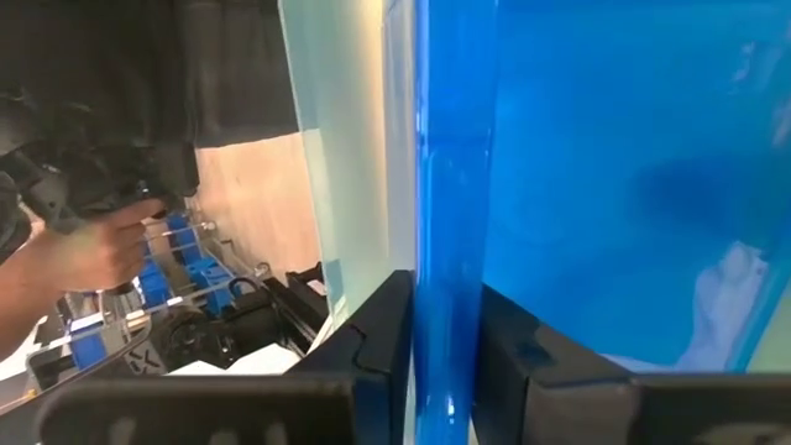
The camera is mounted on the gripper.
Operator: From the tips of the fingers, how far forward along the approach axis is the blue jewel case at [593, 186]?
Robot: Looks like 47mm.
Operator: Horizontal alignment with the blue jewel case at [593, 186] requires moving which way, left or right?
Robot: Looks like right.
